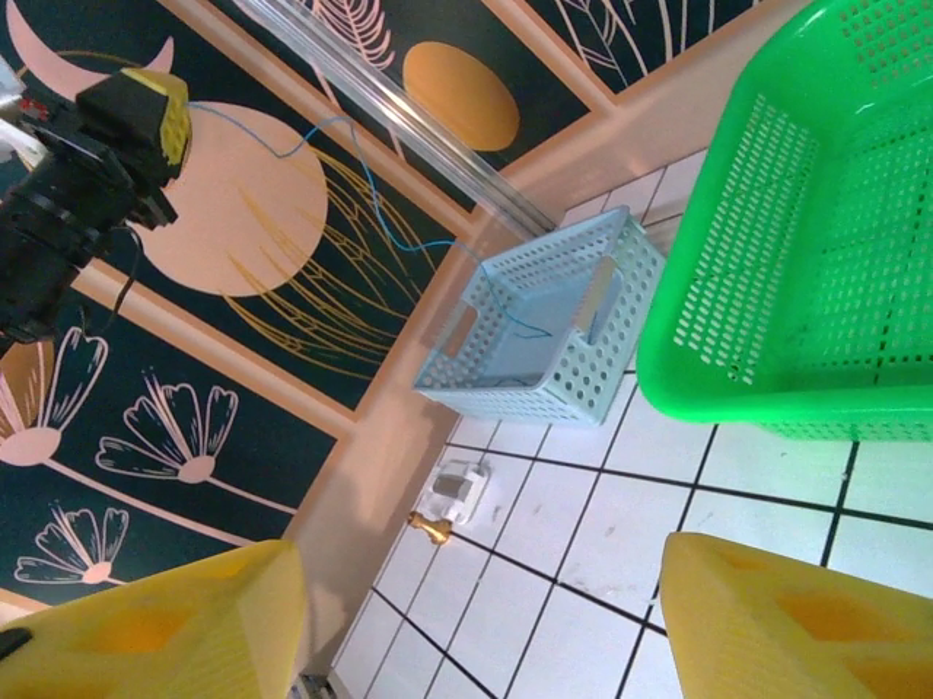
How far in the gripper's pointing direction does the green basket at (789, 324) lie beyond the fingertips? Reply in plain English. Something like 30.9 centimetres.
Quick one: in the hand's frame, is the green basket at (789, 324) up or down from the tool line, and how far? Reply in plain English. You'd move 9.0 centimetres down.
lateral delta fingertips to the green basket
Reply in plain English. Approximately 22.8 centimetres to the right.
